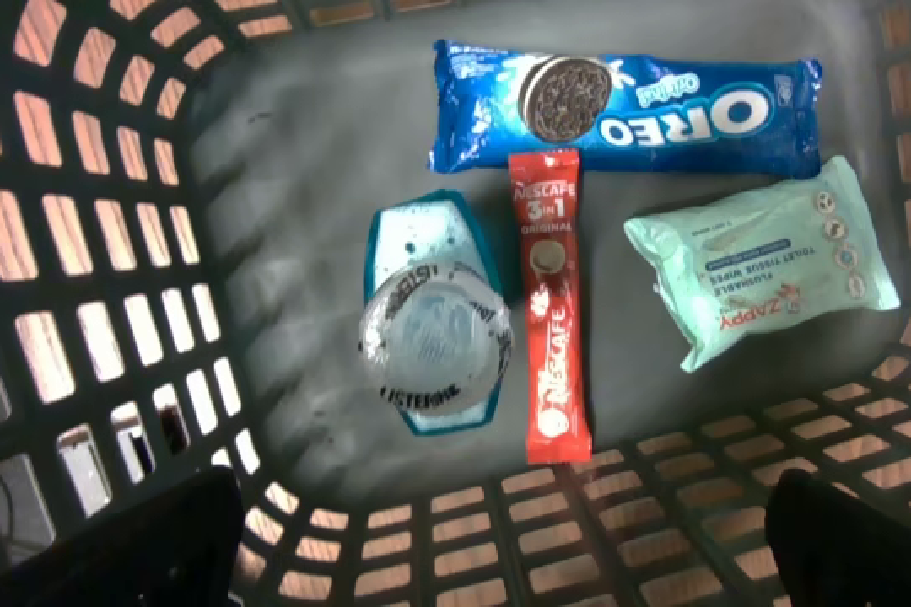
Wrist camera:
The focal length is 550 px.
* **side shift to align with the pale green soft pack at 765,260:** Right 0.131 m.
* **hand lateral shift for the blue Oreo pack at 653,115:** Right 0.073 m.
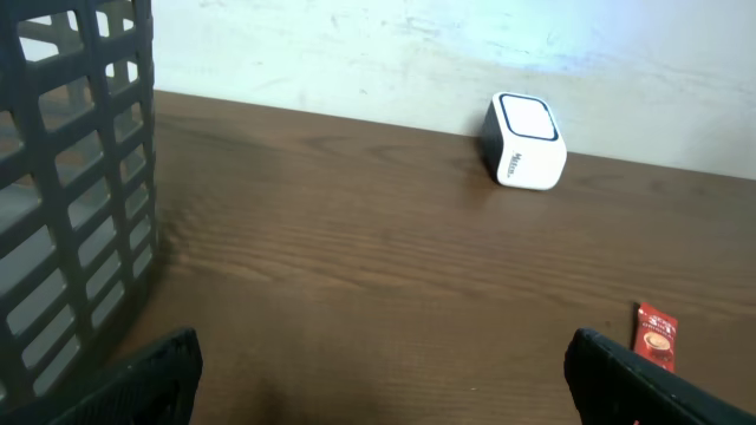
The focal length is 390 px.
* **side shift to align with the red packet at 655,332:** Right 0.239 m.
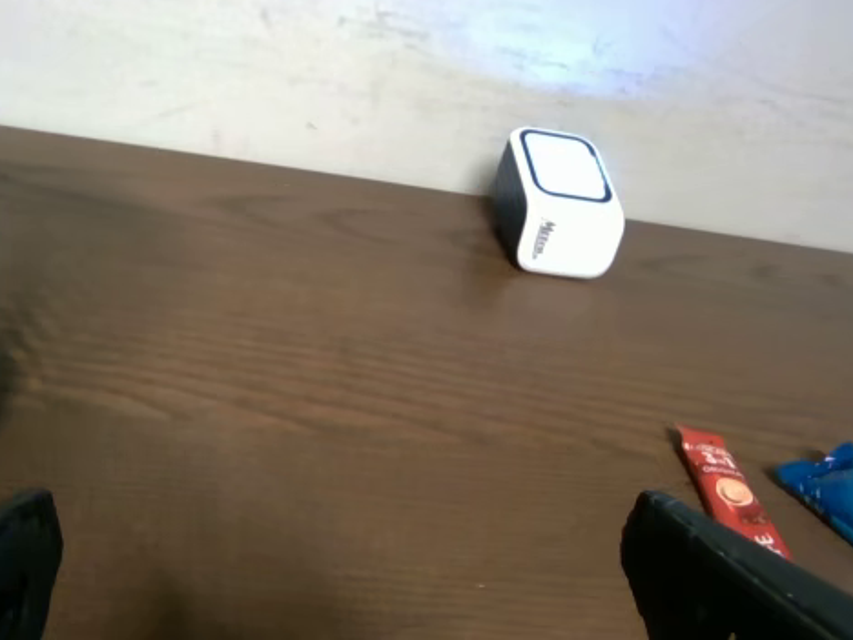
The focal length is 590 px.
* **side shift to align with the red packet at 728,496:** Right 0.208 m.
